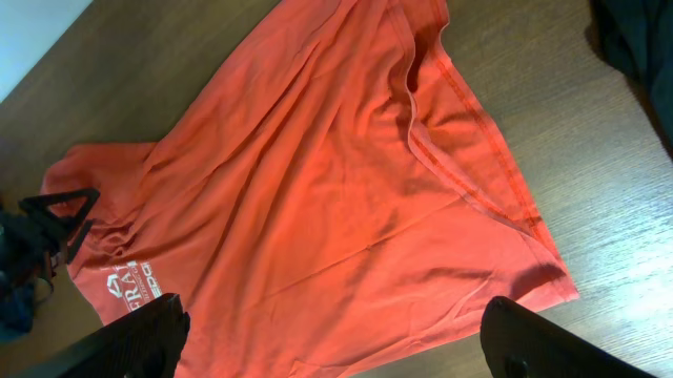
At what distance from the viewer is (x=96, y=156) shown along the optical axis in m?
0.487

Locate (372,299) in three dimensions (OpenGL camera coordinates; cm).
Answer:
(4.8, -13.7, -41.7)

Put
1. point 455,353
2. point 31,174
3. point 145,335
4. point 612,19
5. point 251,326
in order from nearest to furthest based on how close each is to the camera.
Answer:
point 145,335
point 612,19
point 455,353
point 251,326
point 31,174

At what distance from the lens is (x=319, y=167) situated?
1.334 ft

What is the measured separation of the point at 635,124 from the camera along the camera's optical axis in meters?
0.319

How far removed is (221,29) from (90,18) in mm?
203

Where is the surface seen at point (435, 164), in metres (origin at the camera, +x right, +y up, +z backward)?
(0.110, 0.026, -0.367)

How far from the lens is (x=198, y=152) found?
0.444 m

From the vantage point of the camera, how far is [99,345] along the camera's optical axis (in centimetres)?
6.3

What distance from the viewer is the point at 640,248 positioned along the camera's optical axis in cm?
33.6

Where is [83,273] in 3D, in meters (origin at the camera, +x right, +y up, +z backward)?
(-0.391, -0.134, -0.529)

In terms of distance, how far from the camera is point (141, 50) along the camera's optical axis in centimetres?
44.7

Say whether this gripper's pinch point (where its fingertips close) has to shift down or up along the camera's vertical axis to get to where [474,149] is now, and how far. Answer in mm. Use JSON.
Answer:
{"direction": "up", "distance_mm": 75}

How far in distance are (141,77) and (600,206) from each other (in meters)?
0.564

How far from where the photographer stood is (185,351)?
0.513 meters

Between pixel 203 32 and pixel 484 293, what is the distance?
45.5 centimetres

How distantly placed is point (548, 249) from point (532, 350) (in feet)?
1.114

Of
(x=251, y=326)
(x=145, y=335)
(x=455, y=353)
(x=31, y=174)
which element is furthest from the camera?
(x=31, y=174)

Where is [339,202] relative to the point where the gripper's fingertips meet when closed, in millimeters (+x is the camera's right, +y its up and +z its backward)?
(7, 18, -313)

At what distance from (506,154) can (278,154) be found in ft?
0.837

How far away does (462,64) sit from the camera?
0.350 m

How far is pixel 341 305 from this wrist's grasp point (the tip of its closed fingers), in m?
0.354

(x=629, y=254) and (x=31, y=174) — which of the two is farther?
(x=31, y=174)

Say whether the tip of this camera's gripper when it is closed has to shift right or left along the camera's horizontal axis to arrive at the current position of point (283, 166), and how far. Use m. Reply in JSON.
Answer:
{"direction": "left", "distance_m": 0.061}

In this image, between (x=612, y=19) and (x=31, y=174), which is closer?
(x=612, y=19)

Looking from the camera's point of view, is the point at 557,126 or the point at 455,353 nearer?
the point at 557,126

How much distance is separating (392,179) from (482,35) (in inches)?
6.76
